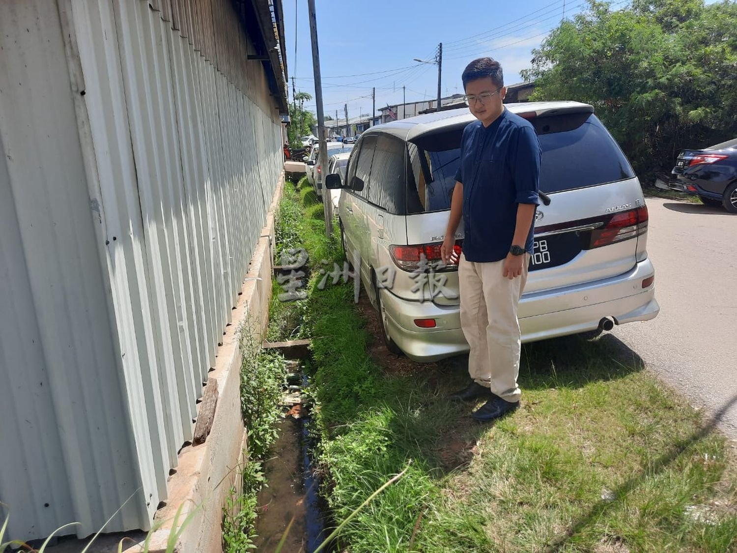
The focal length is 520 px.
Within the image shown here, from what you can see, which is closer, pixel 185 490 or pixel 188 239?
pixel 185 490

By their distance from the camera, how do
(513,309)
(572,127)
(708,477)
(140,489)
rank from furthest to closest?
(572,127)
(513,309)
(708,477)
(140,489)

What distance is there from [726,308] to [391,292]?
130 inches

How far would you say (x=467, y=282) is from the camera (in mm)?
3248

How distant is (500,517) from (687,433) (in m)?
1.29

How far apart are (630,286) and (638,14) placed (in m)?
18.4

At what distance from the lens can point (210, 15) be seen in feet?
13.2

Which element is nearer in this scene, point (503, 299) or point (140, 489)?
point (140, 489)

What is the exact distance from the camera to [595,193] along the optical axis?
3.43 m

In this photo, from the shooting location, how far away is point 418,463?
2820 millimetres

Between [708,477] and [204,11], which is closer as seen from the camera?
[708,477]

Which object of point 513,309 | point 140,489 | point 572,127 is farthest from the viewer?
point 572,127

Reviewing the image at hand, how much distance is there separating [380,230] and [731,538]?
106 inches

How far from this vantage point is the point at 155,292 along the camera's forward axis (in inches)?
80.7

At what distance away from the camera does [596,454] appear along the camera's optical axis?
9.24 feet

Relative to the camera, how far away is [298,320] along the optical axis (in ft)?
19.4

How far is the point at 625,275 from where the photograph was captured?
11.7ft

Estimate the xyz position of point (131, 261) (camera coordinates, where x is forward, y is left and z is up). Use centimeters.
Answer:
(180, 81, 5)

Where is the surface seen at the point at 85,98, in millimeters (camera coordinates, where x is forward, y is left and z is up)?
(1538, 831, 524)

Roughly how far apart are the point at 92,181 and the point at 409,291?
2236mm

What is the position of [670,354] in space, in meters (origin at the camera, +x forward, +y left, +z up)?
(4.02, -2.32, -0.60)

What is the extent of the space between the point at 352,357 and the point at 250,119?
13.7ft

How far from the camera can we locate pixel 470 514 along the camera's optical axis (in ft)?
8.03
